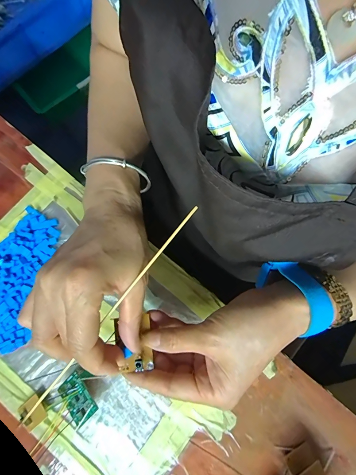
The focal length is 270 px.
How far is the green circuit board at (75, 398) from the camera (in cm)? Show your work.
Endpoints: (69, 375), (90, 417)
Actual size ≈ 4.6 cm
Size in pixels = √((90 − 69)² + (417 − 375)²) = 47 px
Distance = focal length × actual size / size in pixels = 270 × 4.6 / 47 = 26.4 cm
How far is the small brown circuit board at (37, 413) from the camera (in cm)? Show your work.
Endpoints: (21, 421), (41, 403)
Actual size ≈ 2.7 cm
Size in pixels = √((41 − 21)² + (421 − 403)²) = 27 px
Distance = focal length × actual size / size in pixels = 270 × 2.7 / 27 = 27.0 cm
